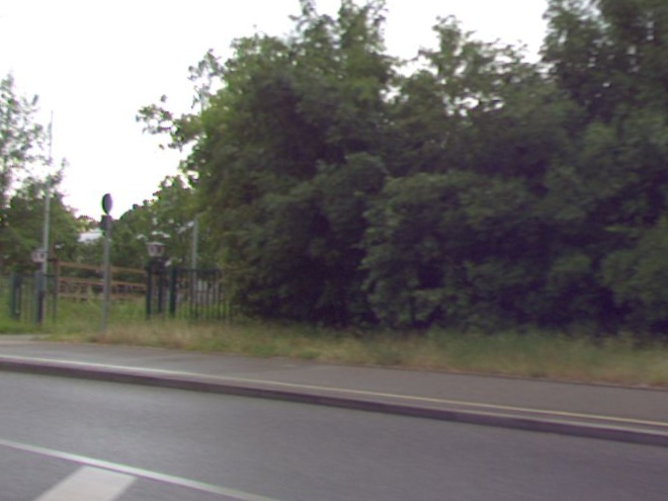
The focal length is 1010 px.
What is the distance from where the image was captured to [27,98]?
117ft

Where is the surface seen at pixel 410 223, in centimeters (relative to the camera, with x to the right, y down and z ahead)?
(129, -44, 1683)

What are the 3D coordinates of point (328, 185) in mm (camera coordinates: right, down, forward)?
(-44, -1165, 18951)

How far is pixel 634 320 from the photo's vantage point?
16541 mm

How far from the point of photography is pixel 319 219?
65.5ft

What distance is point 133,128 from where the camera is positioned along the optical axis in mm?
68449

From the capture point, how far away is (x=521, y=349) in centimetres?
1359

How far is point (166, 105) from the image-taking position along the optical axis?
2703 inches

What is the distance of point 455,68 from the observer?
1661 cm

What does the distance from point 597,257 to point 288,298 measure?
22.7 ft

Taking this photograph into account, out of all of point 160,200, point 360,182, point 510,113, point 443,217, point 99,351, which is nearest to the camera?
point 510,113

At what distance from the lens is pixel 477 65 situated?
17451 mm

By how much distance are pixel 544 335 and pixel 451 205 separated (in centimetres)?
296

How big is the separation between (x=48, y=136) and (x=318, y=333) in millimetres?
19796

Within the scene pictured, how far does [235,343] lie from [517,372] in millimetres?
6725

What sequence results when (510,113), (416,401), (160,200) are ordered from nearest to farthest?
(416,401) → (510,113) → (160,200)

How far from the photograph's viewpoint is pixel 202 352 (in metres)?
18.2

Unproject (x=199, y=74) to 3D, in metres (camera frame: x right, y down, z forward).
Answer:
(-7.97, -10.53, 64.71)

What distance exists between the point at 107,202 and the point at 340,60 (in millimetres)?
5385

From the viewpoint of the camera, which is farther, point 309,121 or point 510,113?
point 309,121

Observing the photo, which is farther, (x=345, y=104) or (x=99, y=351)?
(x=99, y=351)

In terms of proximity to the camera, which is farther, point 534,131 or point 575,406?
point 534,131

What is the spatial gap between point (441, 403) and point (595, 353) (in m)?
3.76
